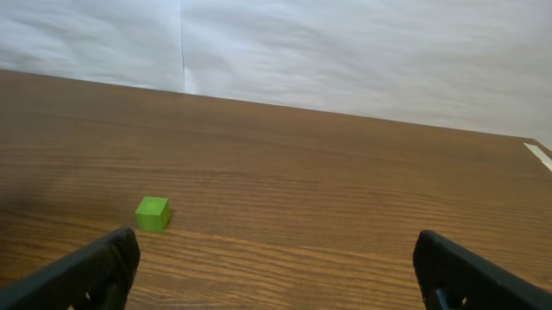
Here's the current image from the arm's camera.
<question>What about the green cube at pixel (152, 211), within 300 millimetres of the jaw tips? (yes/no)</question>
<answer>yes</answer>
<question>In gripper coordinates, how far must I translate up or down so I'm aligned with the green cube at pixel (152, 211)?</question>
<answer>down by 120 millimetres</answer>
